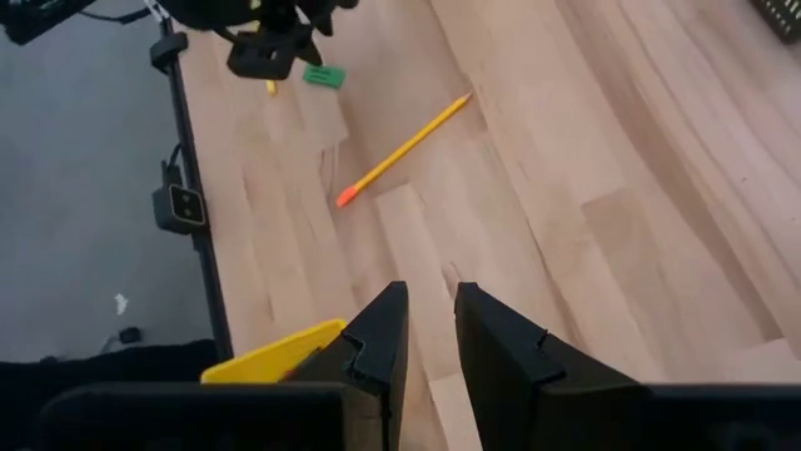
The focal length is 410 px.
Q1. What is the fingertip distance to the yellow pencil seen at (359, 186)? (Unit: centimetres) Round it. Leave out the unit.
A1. 33

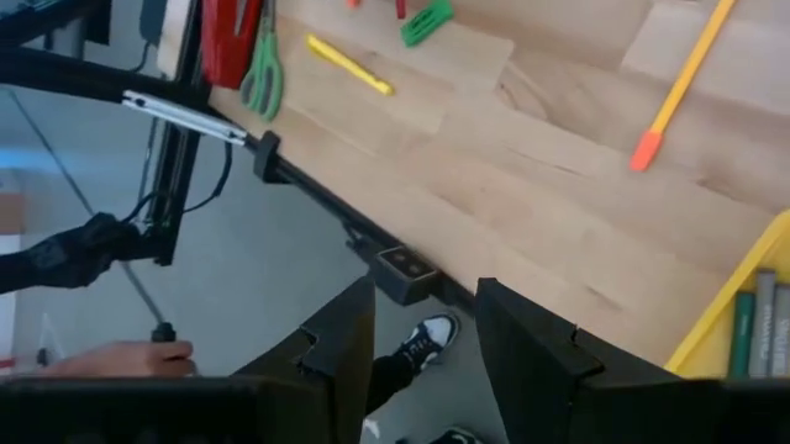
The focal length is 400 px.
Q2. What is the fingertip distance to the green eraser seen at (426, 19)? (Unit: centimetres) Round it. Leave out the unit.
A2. 32

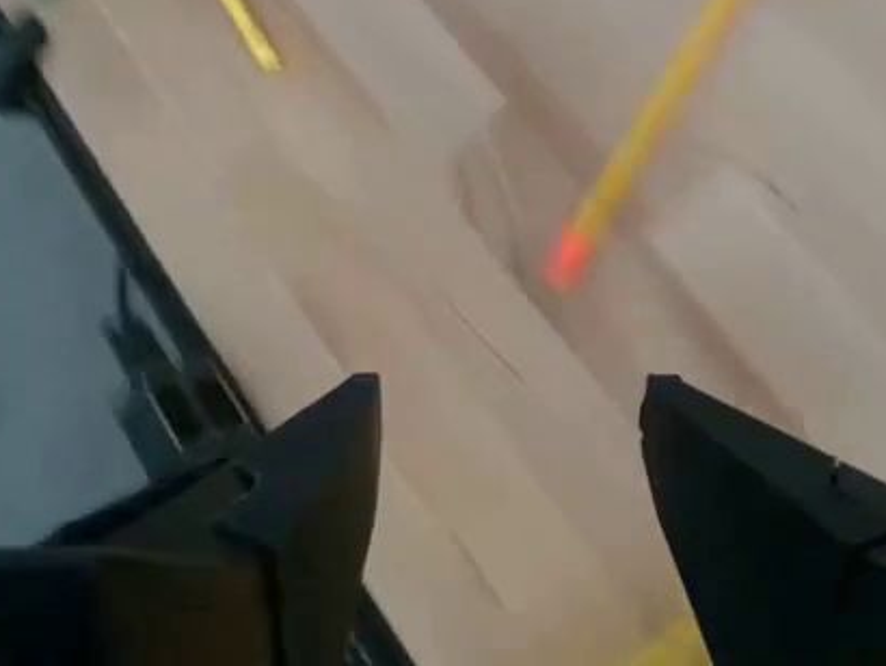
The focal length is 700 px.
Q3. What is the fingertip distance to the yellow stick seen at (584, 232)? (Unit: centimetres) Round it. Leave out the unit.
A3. 18

